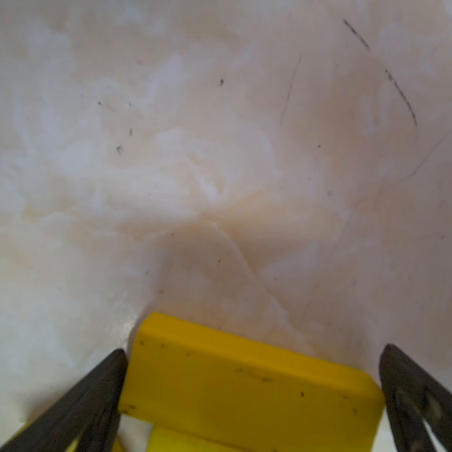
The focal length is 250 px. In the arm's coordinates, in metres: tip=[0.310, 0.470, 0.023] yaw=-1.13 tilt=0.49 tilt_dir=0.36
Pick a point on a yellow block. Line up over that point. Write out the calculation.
Yellow block: at (217, 387)
Where the gripper would land: (247, 368)
Error right in the image: about -0.010 m
Error up in the image: about -0.001 m
Image right, in the arm's axes = (cos(yaw), sin(yaw)) = (cos(-1.13), sin(-1.13)) = (0.427, -0.904)
Image up, in the arm's axes = (-sin(yaw), cos(yaw)) = (0.904, 0.427)
Move = error right * image right + error up * image up = -0.010 * (0.427, -0.904) + (-0.001) * (0.904, 0.427) = (-0.005, 0.009) m
Goal = tip + move = (0.310, 0.470) + (-0.005, 0.009) = (0.305, 0.479) m
Distance to move = sqrt((-0.005)^2 + 0.009^2) = 0.010 m
Already lined up (within 0.02 m)? 0.010 < 0.02, so yes
